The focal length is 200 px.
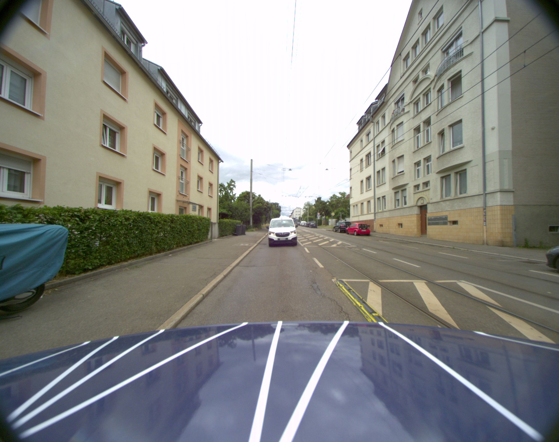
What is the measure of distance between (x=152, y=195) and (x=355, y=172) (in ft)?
95.5

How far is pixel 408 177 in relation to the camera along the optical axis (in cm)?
1831

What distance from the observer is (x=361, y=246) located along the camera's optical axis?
1201 cm

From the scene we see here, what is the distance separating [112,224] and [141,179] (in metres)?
6.09

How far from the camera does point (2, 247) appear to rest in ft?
8.64

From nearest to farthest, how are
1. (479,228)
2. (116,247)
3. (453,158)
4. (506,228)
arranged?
(116,247) → (506,228) → (479,228) → (453,158)

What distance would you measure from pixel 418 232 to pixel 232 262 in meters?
17.0

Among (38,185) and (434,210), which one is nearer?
(38,185)

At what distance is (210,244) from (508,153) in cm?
1791

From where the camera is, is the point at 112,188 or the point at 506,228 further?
the point at 506,228

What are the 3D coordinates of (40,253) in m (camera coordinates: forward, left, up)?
(2.96, 3.62, -0.46)

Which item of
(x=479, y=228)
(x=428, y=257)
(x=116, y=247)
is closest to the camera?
(x=116, y=247)

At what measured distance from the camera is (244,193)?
2998cm

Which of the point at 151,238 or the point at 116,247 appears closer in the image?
the point at 116,247

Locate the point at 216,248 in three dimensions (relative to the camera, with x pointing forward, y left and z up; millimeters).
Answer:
(10770, 3506, -1398)

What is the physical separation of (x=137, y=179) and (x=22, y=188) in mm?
4375

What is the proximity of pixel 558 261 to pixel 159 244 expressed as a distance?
13.0 metres

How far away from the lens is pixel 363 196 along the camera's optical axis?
2866cm

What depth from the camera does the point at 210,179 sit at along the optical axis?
66.0 feet

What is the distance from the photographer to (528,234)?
1073cm

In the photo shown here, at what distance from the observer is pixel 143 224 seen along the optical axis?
6.53 m

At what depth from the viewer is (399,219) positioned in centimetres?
1986

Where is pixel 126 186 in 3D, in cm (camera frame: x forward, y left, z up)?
(933, 731, 175)
